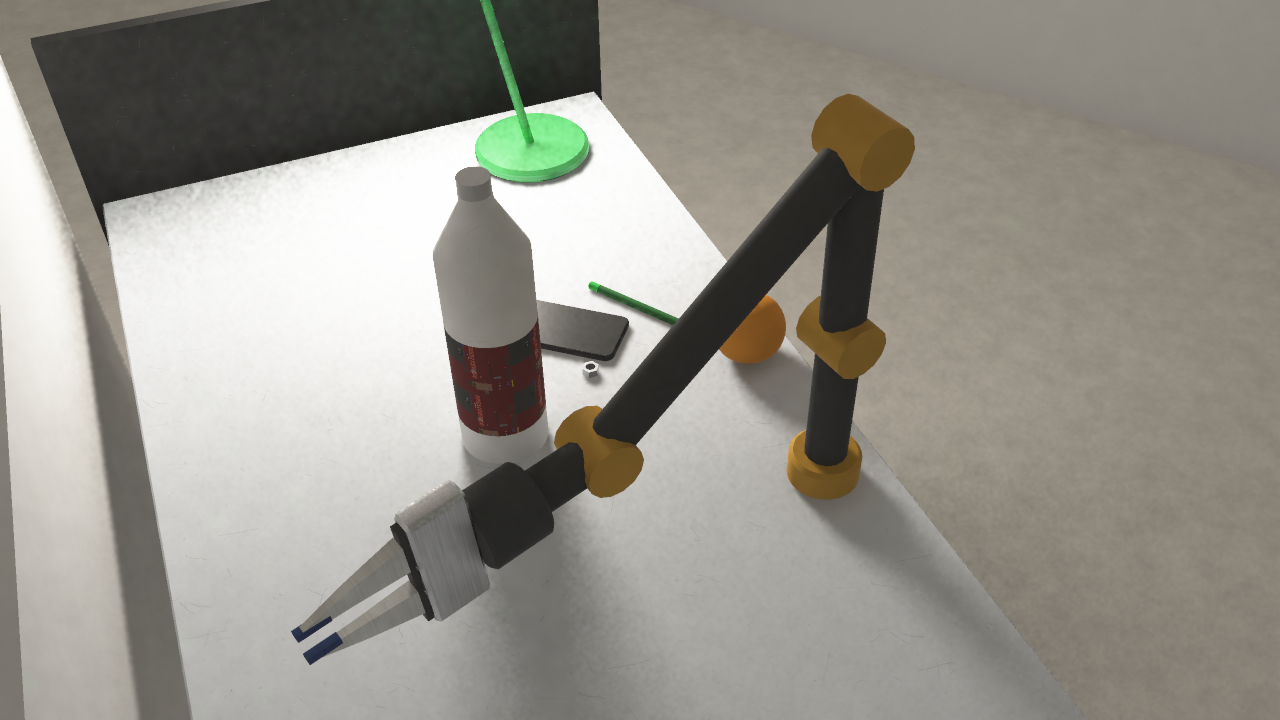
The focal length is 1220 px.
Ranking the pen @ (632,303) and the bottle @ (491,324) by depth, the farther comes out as the pen.
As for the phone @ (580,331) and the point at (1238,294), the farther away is the point at (1238,294).
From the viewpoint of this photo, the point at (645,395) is 38.8 inches away.
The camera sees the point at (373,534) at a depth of 45.0 inches.
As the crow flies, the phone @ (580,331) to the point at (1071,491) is 57.0 inches.
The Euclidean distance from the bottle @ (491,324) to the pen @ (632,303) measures 12.5 inches.
